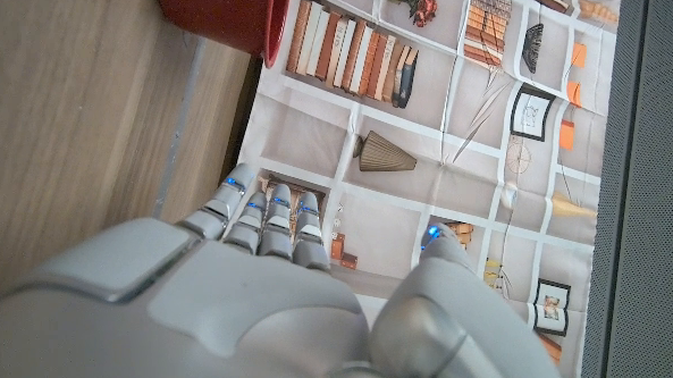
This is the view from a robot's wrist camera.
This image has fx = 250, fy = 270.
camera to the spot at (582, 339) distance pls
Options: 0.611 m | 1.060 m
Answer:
0.611 m
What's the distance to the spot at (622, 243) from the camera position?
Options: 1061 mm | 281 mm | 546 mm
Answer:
1061 mm
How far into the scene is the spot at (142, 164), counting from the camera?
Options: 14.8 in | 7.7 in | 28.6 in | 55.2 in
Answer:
7.7 in
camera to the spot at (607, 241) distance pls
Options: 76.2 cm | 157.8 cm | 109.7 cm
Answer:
109.7 cm
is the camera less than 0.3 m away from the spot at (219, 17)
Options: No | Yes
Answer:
Yes
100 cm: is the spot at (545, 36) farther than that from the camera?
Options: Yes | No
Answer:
No
